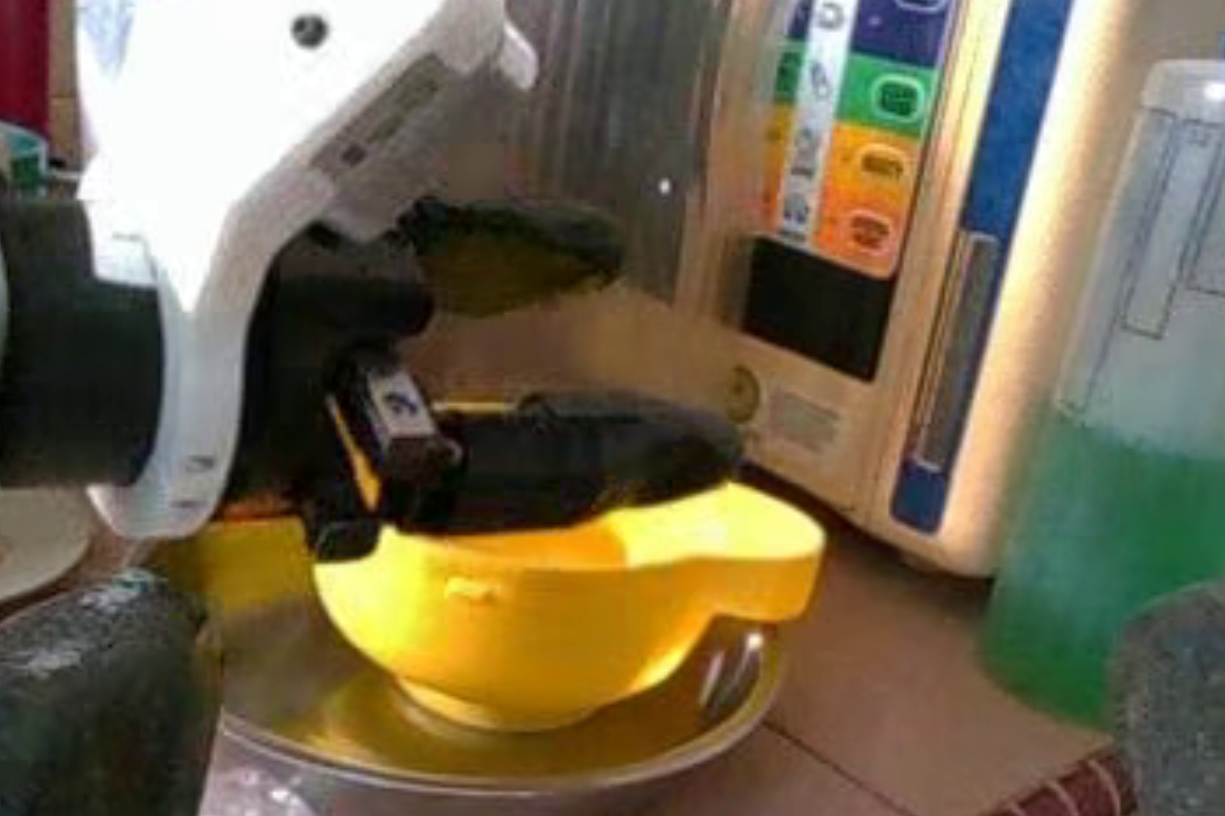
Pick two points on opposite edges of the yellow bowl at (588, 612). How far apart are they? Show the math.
Physical span ~ 11.1 cm
Edge pixels: (347, 643), (816, 584)
Span in the image = sqrt((816 - 347)**2 + (643 - 584)**2) = 473 px
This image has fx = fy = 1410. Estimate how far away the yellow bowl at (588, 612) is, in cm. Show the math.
Distance from the camera = focal length * physical span / span in the image = 1410 * 11.1 / 473 = 33.1 cm
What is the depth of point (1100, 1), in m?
0.350
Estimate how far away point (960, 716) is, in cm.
38.4
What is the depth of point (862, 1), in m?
0.404
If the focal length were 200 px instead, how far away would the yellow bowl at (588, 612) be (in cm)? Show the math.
Distance from the camera = focal length * physical span / span in the image = 200 * 11.1 / 473 = 4.7 cm
